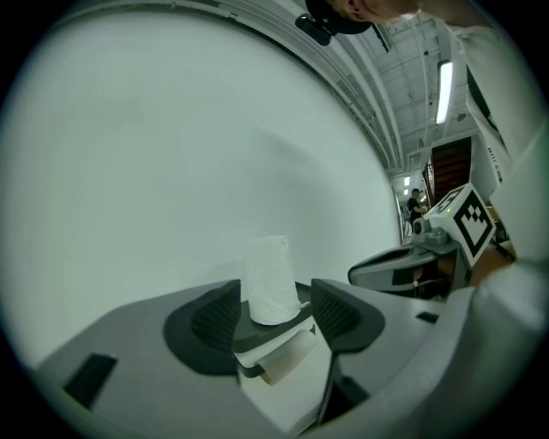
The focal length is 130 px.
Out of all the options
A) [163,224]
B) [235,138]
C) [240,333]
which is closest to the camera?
[240,333]

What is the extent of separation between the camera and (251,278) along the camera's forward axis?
5.78 inches

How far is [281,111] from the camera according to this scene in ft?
1.170

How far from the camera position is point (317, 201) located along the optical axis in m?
0.375

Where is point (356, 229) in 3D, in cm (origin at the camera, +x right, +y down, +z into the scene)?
(37.5, 5.2, 54.4)

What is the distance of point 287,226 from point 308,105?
624 mm

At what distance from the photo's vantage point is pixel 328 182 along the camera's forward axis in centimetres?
43.8

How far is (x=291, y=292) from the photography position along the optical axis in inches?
5.59

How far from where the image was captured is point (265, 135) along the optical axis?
292mm

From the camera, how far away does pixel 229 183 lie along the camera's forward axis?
0.219 m

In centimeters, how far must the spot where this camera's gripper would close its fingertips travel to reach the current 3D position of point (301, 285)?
16.8

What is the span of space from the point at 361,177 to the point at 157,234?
1.029 m

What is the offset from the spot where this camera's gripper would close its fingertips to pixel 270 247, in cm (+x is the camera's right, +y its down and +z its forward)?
(-1.4, -1.9, 3.8)

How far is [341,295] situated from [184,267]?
194 mm

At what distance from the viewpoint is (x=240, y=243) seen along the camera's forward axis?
0.702 ft

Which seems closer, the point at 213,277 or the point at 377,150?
the point at 213,277

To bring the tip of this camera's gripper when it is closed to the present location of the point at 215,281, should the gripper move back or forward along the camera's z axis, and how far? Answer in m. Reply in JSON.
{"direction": "forward", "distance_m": 0.069}

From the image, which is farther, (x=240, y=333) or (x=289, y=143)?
(x=289, y=143)

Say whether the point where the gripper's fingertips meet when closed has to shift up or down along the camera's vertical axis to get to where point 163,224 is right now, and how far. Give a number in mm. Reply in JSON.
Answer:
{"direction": "up", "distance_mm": 45}

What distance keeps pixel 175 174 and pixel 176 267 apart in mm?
138

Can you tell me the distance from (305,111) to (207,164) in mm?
525

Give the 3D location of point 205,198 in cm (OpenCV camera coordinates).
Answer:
(-11.2, -3.2, 19.0)

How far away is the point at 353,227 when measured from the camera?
523mm

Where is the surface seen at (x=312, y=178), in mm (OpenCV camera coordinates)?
(114, -121, 379)

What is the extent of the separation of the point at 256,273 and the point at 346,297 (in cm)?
10.9

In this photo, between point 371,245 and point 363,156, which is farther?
point 363,156

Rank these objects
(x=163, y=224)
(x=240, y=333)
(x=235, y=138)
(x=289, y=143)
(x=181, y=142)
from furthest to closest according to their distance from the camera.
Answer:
1. (x=289, y=143)
2. (x=235, y=138)
3. (x=181, y=142)
4. (x=163, y=224)
5. (x=240, y=333)
